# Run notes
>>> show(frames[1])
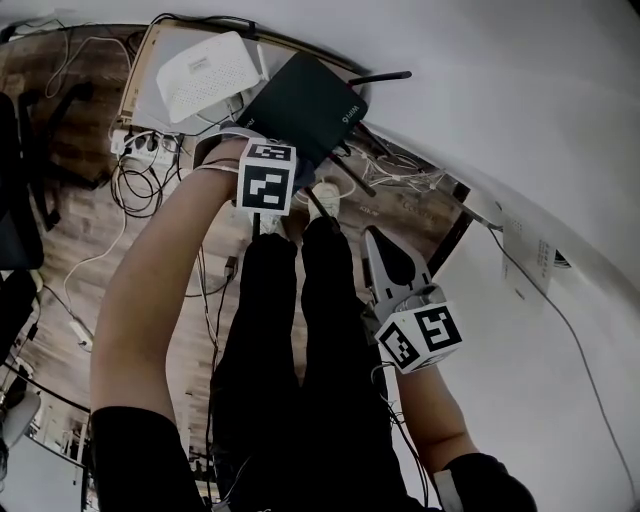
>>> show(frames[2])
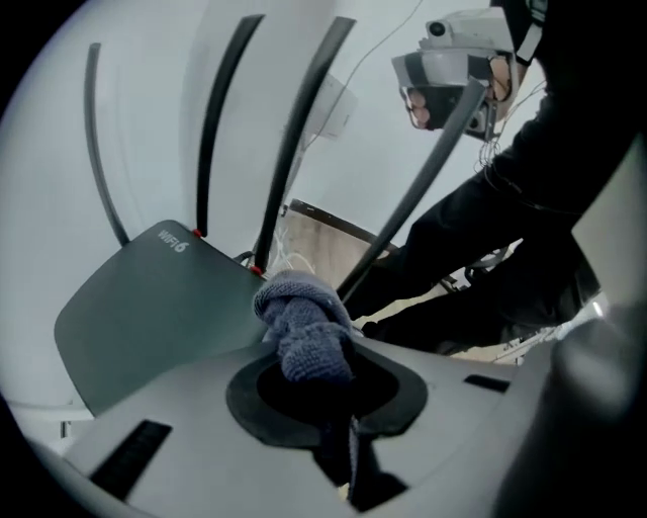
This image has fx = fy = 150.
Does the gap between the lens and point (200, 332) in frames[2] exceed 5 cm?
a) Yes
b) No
a
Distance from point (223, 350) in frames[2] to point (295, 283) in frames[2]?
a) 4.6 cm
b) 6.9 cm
b
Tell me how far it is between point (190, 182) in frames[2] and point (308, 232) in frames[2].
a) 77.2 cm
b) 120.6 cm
a
